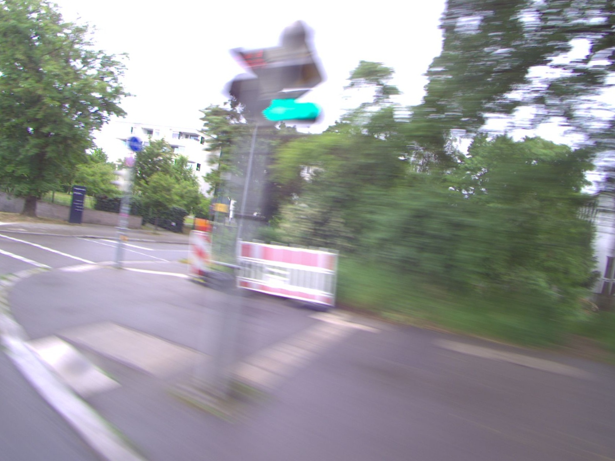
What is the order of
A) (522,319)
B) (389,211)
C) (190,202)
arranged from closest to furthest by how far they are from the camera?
(522,319), (389,211), (190,202)

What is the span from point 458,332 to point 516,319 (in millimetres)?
939

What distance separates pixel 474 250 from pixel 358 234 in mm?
5935

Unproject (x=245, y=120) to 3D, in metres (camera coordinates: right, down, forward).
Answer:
(-0.49, -0.84, 3.01)

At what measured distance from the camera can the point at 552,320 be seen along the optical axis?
20.8 feet

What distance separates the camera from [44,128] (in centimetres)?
2326

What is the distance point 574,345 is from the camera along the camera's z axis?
19.2 feet

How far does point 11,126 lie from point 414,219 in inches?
943

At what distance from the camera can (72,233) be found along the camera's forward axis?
1976 cm

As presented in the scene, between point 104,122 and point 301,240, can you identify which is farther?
point 104,122

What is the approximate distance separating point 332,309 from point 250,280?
390cm

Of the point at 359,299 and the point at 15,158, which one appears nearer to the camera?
the point at 359,299

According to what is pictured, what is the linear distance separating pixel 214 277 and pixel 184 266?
655 cm

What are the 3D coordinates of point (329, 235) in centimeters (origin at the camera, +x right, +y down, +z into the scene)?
(61, 15, 1058)

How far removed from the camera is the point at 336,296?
7243 millimetres

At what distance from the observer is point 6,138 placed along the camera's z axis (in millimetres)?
21865

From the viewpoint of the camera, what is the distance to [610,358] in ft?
17.8

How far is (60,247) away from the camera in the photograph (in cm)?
1402

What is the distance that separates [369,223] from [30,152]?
2012 cm

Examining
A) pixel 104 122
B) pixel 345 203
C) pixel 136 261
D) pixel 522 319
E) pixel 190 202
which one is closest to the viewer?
pixel 522 319

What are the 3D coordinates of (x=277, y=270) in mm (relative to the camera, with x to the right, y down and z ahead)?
(-633, 831, 8082)

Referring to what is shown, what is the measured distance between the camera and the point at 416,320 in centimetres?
659

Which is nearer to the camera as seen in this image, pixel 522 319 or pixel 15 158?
pixel 522 319
